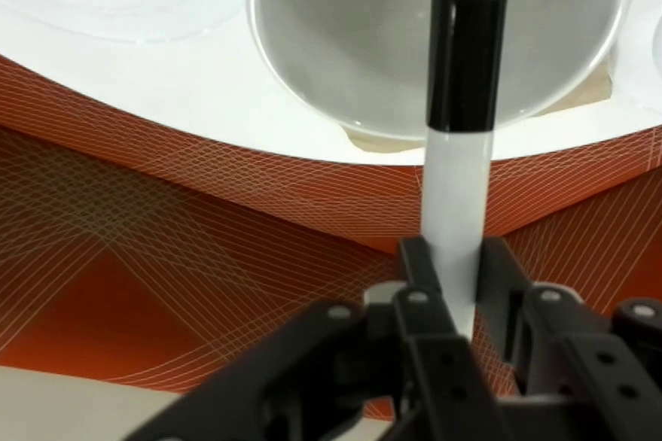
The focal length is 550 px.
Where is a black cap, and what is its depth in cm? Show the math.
Pixel: (468, 12)
Edges: (429, 60), (499, 63)
Size in pixels = sqrt((499 - 429)**2 + (63 - 60)**2) = 70 px
True size ~ 1.7 cm
Depth = focal length * true size / size in pixels = 550 * 1.7 / 70 = 13.4 cm
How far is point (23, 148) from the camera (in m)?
0.869
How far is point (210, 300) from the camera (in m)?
0.983
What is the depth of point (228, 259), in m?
1.015
